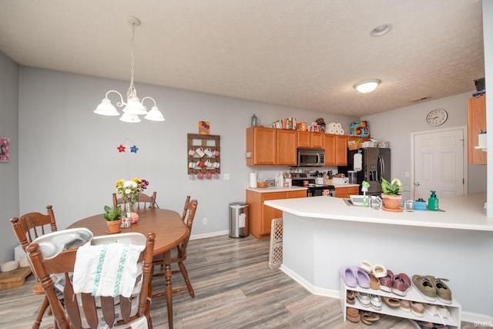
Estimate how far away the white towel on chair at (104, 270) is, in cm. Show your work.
Edges: (73, 270), (137, 270)
Actual span ≈ 28.9 cm
Apparent span = 137 - 73 = 64 px
Focal length ≈ 190 px
Depth = focal length × actual span / apparent span = 190 × 28.9 / 64 = 85.8 cm
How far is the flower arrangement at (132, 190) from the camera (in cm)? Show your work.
Edges: (114, 184), (149, 184)
Actual span ≈ 33.1 cm
Apparent span = 149 - 114 = 35 px
Depth = focal length × actual span / apparent span = 190 × 33.1 / 35 = 179.7 cm
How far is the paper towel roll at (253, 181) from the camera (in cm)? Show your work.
Edges: (253, 172), (253, 188)
Actual span ≈ 32.3 cm
Apparent span = 188 - 172 = 16 px
Depth = focal length × actual span / apparent span = 190 × 32.3 / 16 = 383.6 cm
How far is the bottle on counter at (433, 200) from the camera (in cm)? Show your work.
Edges: (433, 190), (433, 210)
Actual span ≈ 18.9 cm
Apparent span = 210 - 190 = 20 px
Depth = focal length × actual span / apparent span = 190 × 18.9 / 20 = 179.5 cm
